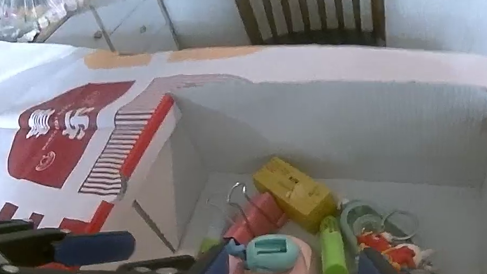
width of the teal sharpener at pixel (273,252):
0.029 meters
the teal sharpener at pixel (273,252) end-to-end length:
0.043 meters
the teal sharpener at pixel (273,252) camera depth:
0.296 meters
